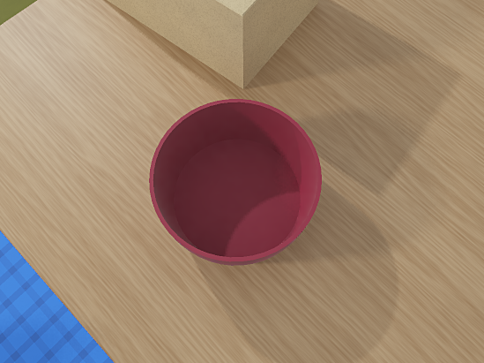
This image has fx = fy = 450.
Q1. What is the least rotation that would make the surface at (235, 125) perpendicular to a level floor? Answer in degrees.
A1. 9 degrees

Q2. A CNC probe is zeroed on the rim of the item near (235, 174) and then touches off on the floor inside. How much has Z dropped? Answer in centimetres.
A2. 5 centimeters

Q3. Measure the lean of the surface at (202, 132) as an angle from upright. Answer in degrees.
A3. 9 degrees

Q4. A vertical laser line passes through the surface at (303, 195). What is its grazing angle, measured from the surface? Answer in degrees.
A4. 13 degrees

